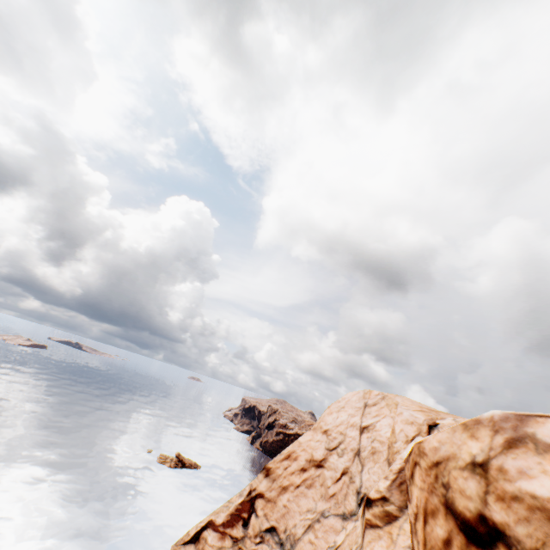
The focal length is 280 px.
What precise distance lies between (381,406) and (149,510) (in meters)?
40.1

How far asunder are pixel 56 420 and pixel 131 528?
44.6 m

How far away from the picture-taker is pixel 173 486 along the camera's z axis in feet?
176

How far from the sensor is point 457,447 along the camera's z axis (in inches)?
431

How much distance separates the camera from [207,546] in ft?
116

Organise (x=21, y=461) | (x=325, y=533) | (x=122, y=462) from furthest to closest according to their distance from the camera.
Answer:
(x=122, y=462) → (x=21, y=461) → (x=325, y=533)

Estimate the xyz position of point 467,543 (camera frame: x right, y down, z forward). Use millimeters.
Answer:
(6553, 9163, 9383)

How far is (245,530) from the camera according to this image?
39.9 meters

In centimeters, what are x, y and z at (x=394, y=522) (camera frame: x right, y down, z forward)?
(689, 1420, 1580)

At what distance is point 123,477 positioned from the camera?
51125 millimetres

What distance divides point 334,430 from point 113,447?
171ft

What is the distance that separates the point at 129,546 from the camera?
115 ft

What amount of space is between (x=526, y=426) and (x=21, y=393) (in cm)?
11098

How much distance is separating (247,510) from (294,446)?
11.1 m

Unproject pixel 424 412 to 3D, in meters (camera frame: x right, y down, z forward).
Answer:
(18.23, 16.76, 33.62)

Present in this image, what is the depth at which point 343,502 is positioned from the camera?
34.3m

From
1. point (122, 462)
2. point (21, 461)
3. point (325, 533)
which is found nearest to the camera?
point (325, 533)

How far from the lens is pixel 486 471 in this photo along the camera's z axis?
9.66 metres

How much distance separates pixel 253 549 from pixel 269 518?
3.79m

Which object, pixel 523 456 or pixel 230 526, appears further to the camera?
pixel 230 526

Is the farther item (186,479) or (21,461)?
(186,479)

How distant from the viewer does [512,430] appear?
973 cm

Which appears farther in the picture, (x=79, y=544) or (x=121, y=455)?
(x=121, y=455)
